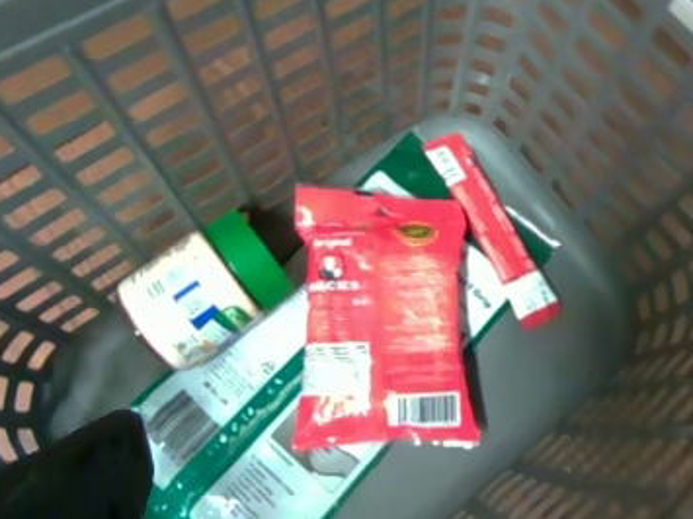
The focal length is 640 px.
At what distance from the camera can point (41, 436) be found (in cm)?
41.3

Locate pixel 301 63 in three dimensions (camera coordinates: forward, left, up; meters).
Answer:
(0.343, 0.023, 0.106)

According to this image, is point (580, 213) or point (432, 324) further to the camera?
point (580, 213)

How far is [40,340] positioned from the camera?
1.338 ft

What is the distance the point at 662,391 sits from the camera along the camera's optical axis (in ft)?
0.991

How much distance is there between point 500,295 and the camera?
0.427m

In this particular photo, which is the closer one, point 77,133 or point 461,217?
point 77,133

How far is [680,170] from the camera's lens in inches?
12.65

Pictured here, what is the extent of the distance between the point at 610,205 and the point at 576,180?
0.097 feet

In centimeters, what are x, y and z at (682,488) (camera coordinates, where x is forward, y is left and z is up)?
(19.9, -11.1, -7.7)

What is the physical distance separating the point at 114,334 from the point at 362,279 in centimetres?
16.3

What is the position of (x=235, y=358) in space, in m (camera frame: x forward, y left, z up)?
(0.418, 0.067, -0.061)

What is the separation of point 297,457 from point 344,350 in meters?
0.070

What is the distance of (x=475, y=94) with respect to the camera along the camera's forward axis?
0.444 meters

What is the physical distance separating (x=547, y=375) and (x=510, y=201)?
128 mm

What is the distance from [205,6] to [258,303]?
17.6 cm

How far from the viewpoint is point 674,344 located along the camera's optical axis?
34.6cm

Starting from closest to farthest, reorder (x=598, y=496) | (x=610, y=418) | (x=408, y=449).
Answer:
1. (x=598, y=496)
2. (x=610, y=418)
3. (x=408, y=449)

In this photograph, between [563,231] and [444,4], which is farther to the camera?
[563,231]

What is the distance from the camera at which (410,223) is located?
1.392 feet

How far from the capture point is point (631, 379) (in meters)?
0.359

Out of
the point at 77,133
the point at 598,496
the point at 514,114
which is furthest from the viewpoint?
the point at 514,114

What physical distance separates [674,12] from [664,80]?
3.9 centimetres
